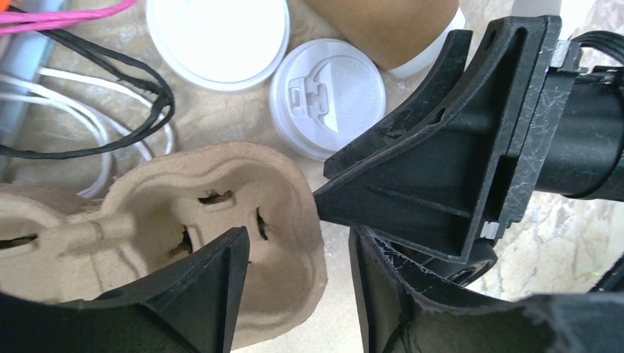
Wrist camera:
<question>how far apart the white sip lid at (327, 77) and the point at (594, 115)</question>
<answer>150 mm</answer>
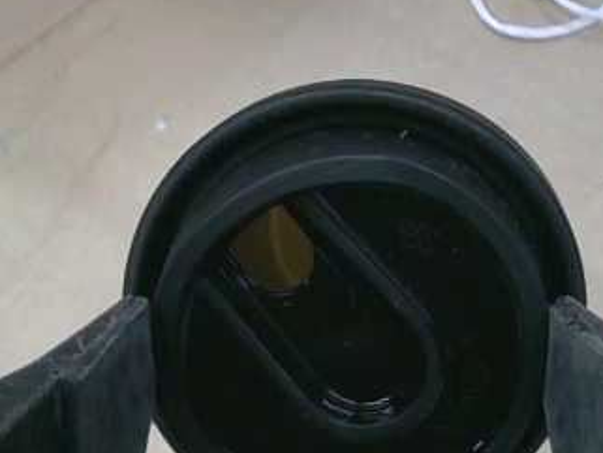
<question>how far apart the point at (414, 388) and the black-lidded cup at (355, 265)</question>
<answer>28 mm</answer>
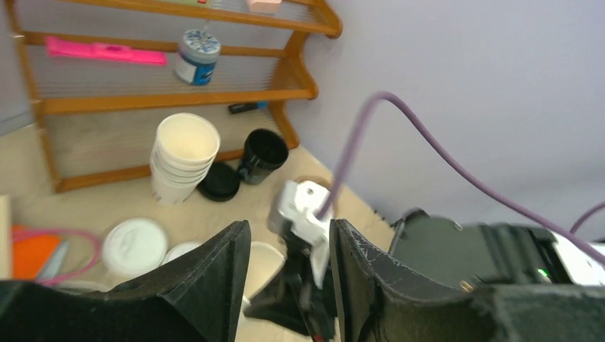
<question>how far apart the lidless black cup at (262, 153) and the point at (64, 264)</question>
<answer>368 mm</answer>
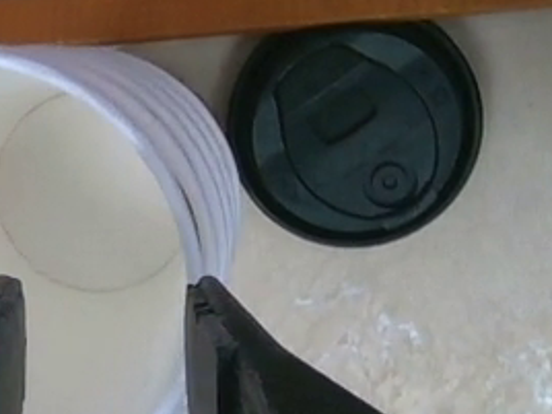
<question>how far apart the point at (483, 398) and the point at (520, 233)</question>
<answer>67 mm</answer>
